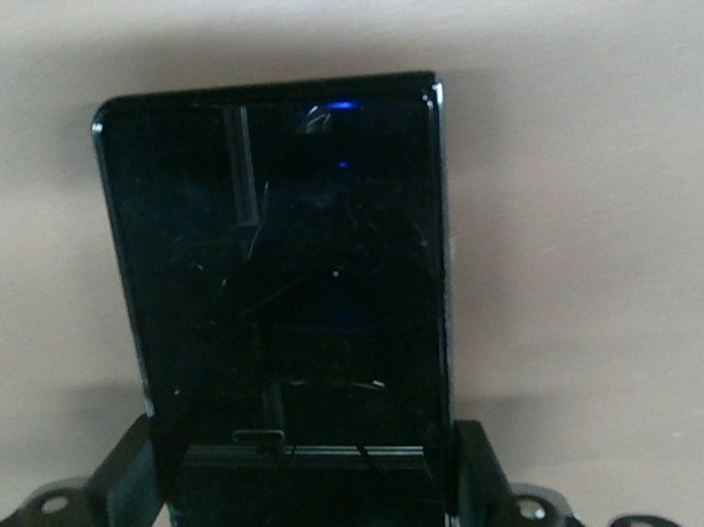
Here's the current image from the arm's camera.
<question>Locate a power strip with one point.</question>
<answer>power strip not visible</answer>
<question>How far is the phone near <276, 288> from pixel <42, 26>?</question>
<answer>about 0.075 m</answer>
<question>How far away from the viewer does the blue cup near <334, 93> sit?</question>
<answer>not in the image</answer>
